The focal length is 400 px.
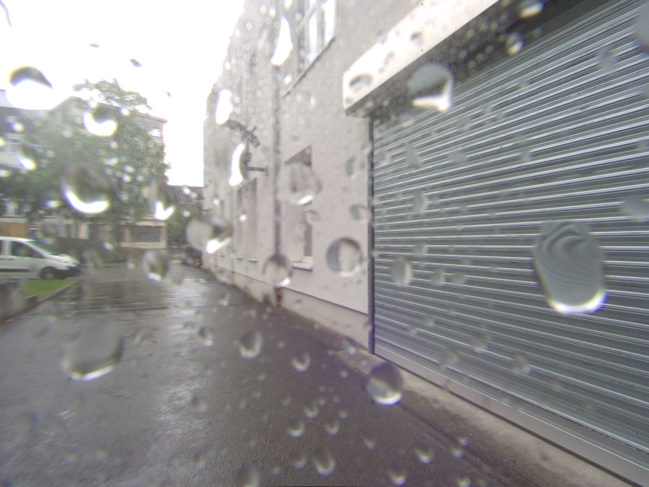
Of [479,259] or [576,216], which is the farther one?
[479,259]

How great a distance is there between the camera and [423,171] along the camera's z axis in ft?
14.6

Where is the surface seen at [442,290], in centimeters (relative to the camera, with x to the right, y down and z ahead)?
(124, 48, 423)

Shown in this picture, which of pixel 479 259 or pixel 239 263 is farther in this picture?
pixel 239 263

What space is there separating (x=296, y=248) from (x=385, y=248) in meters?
4.36

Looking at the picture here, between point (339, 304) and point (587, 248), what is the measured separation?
412cm

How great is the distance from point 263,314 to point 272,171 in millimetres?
3344

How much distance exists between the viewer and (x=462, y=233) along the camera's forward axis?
394cm

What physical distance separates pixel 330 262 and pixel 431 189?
2846 millimetres

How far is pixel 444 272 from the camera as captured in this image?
416cm

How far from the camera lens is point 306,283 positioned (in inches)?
313

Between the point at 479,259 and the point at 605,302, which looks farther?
the point at 479,259

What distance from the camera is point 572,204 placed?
293cm

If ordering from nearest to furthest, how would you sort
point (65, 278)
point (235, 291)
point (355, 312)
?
point (355, 312) < point (235, 291) < point (65, 278)

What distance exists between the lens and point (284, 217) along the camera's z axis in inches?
369

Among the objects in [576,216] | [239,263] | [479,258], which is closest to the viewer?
[576,216]

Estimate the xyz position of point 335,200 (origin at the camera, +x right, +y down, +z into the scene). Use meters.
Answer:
(0.17, -0.69, 6.65)

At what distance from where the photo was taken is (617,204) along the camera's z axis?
2641 mm

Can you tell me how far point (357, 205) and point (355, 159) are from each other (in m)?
0.68

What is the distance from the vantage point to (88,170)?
34766 millimetres

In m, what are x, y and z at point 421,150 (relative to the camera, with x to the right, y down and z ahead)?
(1.08, -1.00, 4.53)

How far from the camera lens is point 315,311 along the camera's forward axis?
24.9 feet

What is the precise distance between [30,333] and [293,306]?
16.2ft
